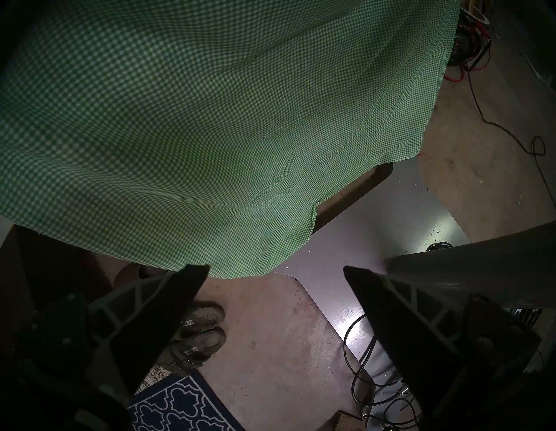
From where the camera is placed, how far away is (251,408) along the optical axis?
59.2 centimetres

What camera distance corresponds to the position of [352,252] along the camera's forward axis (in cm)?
62.7

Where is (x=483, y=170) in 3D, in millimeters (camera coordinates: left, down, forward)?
(-936, -200, 795)

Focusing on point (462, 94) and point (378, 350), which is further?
point (462, 94)

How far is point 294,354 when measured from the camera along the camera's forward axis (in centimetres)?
63.6

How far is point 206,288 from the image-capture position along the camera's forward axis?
2.270 feet

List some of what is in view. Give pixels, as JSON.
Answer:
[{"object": "cloth", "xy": [211, 120]}]

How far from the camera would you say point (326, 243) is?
24.99 inches

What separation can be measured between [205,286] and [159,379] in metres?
0.36

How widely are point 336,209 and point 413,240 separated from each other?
0.851ft

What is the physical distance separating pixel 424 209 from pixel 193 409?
3.328ft

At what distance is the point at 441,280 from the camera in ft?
1.30

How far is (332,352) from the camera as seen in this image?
634 mm

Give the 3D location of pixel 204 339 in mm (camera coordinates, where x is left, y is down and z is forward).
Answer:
(226, 390, 619)

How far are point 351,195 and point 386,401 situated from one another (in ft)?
2.09

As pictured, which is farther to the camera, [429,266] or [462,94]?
[462,94]

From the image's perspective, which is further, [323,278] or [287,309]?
[287,309]

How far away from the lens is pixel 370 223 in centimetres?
64.9
